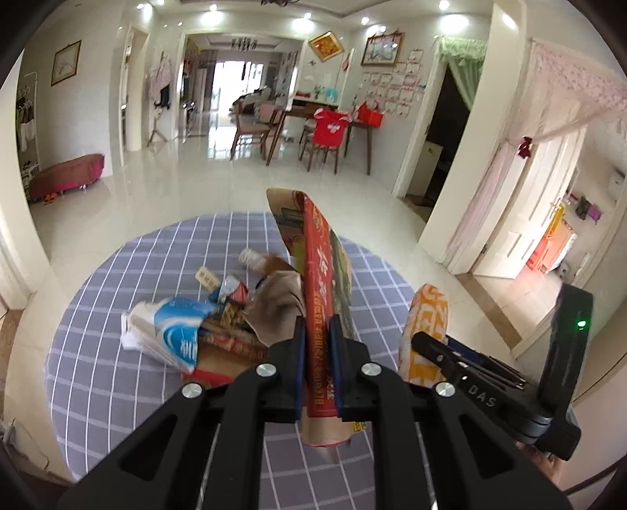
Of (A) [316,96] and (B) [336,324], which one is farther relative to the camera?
(A) [316,96]

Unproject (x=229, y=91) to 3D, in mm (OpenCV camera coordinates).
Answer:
(-1816, -3551, 3877)

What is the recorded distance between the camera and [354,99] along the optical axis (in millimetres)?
3185

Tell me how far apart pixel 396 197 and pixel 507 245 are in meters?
1.453

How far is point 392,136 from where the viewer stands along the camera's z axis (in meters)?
2.600

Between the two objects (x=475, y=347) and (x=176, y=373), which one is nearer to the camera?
(x=176, y=373)

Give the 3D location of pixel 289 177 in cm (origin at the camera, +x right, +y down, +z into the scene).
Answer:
(-29.5, -92.6, 252.3)

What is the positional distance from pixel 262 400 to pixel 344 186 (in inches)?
106.18

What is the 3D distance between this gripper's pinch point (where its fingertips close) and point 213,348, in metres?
0.135

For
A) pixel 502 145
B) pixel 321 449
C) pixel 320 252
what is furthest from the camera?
pixel 502 145

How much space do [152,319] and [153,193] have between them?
2.177 meters

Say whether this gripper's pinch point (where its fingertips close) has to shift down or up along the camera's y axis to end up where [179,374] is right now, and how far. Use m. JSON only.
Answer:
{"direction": "down", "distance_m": 0.081}

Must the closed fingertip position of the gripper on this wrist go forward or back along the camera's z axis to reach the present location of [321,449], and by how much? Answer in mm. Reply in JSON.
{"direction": "forward", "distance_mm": 40}

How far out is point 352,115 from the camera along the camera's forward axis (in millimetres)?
2914

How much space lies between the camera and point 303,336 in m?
0.103

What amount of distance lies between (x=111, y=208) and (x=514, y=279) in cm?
397.0

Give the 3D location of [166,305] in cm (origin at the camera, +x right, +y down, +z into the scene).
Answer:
(-15.9, 4.6, 21.8)

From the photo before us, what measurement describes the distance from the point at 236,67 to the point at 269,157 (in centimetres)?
313.7

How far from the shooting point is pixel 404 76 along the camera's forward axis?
7.072 ft

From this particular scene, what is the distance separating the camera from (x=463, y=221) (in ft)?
4.897

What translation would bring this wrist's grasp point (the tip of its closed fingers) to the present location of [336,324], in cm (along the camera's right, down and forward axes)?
(1.0, -0.5, -2.0)

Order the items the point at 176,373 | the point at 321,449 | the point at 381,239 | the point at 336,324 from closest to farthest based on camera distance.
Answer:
1. the point at 336,324
2. the point at 321,449
3. the point at 176,373
4. the point at 381,239

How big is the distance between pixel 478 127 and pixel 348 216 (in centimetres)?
132.3

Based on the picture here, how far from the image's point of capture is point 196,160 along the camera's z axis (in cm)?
257.2

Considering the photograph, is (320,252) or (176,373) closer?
(320,252)

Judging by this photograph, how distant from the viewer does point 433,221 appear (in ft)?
5.839

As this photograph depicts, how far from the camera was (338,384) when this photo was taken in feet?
0.251
